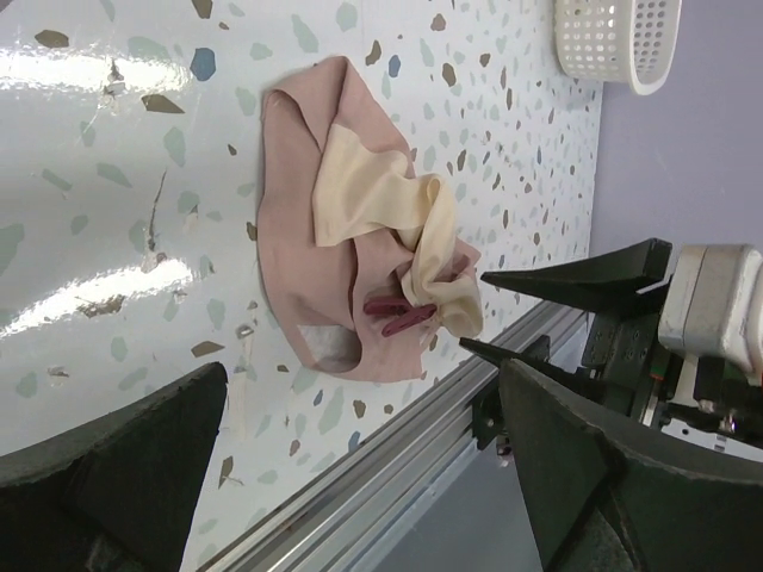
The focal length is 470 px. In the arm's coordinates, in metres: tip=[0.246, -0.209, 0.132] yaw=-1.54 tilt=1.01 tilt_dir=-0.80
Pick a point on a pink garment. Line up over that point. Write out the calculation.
Pink garment: at (318, 288)
Going straight down, the gripper lands at: (175, 300)
Error right in the image ~ 0.087 m
Error up in the image ~ -0.009 m (measured in the arm's xy plane; from this camera angle, the point appears above the landing spot)
Image right, in the arm's axes = (cos(yaw), sin(yaw)) = (cos(-1.54), sin(-1.54)) = (0.031, -1.000)
Image up, in the arm's axes = (-sin(yaw), cos(yaw)) = (1.000, 0.031)
Move = error right * image right + error up * image up = 0.087 * (0.031, -1.000) + (-0.009) * (1.000, 0.031) = (-0.006, -0.087) m
Goal = tip + move = (0.246, -0.209) + (-0.006, -0.087) = (0.240, -0.296) m
Distance to move = sqrt((-0.006)**2 + (-0.087)**2) = 0.087 m
Lined up already (within 0.02 m)? 0.087 >= 0.02, so no
